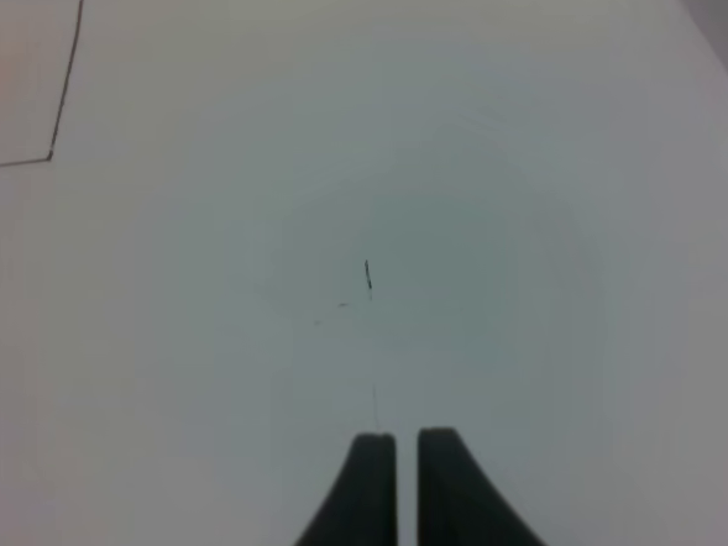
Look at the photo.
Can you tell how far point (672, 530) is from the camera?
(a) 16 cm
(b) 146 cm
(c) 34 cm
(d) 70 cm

(c) 34 cm

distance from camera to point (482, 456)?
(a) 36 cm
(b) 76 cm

(a) 36 cm

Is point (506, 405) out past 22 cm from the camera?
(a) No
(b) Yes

(b) Yes

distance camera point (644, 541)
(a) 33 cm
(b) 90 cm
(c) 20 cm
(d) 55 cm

(a) 33 cm

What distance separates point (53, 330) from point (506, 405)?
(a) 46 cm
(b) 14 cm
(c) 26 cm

(c) 26 cm

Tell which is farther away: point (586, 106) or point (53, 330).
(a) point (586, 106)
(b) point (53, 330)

(a) point (586, 106)

